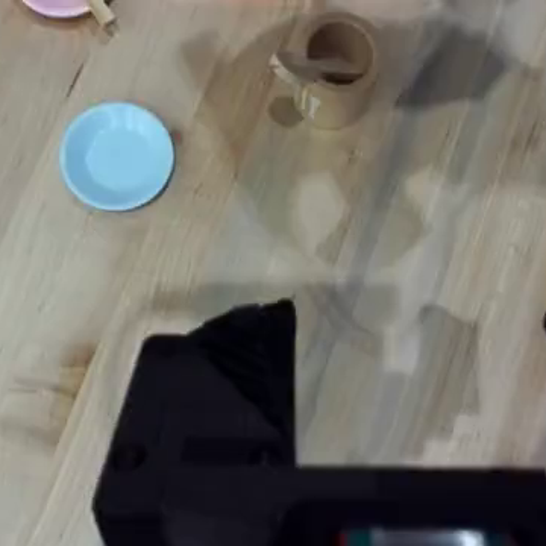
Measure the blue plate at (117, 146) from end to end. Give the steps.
Physical span ≈ 7.8 cm
Endpoints: (61, 156), (173, 156)
Span in pixels = 173 - 61 = 112 px
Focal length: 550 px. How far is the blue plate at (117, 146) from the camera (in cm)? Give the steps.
Distance from the camera = focal length × physical span / span in pixels = 550 × 7.8 / 112 = 38.3 cm
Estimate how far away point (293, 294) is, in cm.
39.8
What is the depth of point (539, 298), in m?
0.411
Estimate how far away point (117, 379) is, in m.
0.384
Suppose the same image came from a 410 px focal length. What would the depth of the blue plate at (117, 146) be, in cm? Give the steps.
Distance from the camera = focal length × physical span / span in pixels = 410 × 7.8 / 112 = 28.6 cm
